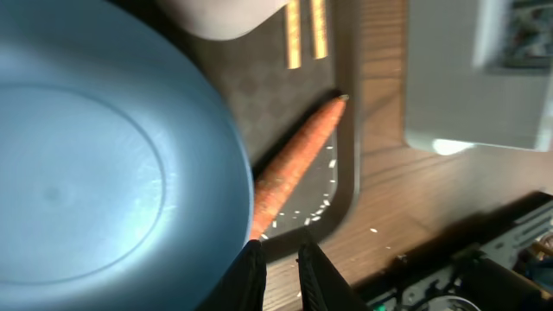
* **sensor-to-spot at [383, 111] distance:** 24 cm.
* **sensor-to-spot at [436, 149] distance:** 24 cm.
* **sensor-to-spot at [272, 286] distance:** 25 cm.
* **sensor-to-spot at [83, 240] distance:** 17 cm.
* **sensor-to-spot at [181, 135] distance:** 16 cm.
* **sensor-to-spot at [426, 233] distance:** 32 cm.
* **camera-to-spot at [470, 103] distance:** 19 cm.
